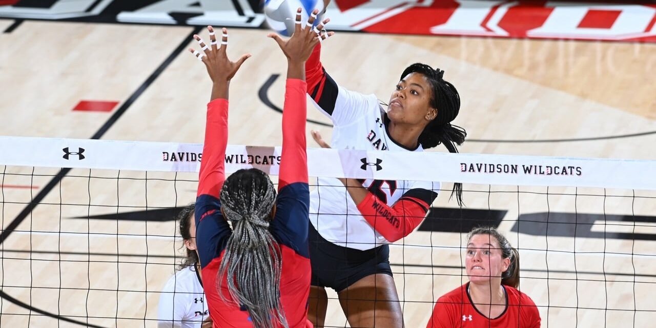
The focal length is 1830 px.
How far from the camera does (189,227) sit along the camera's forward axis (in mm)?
10437

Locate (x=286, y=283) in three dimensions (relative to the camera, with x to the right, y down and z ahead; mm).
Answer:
(-170, 488, 7437)

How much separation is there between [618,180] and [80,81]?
14.1 metres

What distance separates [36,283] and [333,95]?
5304 millimetres

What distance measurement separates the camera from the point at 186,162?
9.17m

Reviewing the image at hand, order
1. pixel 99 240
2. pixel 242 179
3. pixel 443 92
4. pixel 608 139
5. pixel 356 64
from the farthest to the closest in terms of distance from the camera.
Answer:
pixel 356 64
pixel 608 139
pixel 99 240
pixel 443 92
pixel 242 179

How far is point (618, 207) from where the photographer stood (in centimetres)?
1689

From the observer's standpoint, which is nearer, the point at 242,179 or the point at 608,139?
the point at 242,179

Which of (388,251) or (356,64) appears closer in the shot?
(388,251)

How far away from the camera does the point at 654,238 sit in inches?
620

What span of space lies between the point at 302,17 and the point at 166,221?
513 centimetres

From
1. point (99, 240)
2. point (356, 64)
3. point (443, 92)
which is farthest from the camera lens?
point (356, 64)

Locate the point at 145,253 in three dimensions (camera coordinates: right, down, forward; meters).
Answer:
(-1.54, 0.75, 15.38)

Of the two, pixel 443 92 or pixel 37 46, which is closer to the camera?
pixel 443 92

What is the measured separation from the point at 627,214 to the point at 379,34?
29.6 feet

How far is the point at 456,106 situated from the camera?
1041cm

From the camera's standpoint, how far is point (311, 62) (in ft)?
31.4

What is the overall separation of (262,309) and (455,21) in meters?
18.9

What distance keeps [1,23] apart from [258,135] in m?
7.43

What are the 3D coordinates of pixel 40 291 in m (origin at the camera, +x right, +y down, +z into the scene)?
(-2.25, 1.00, 14.32)

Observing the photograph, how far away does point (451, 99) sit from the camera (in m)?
10.3

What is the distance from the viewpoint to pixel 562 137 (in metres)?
19.5

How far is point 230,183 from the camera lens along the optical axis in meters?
7.18
